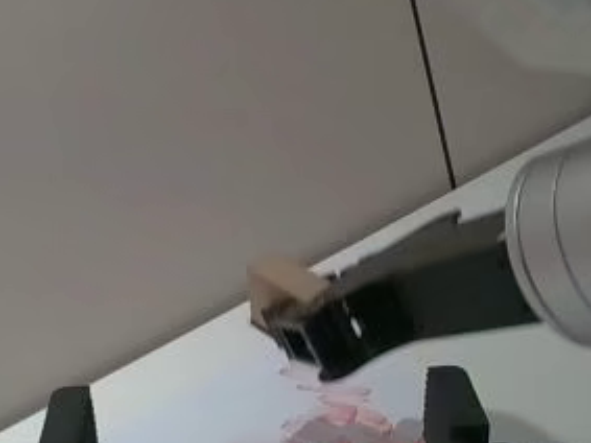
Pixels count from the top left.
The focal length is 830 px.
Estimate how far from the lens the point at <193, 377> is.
About 48.3 cm.
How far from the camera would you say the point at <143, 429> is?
About 45.1 cm.
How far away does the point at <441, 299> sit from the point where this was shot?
About 26.2 cm.
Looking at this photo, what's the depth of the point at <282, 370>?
About 47.1 cm.
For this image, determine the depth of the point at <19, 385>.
About 48.5 cm.
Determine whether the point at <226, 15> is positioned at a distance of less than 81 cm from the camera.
Yes.
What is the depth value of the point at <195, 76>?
About 49.9 cm.
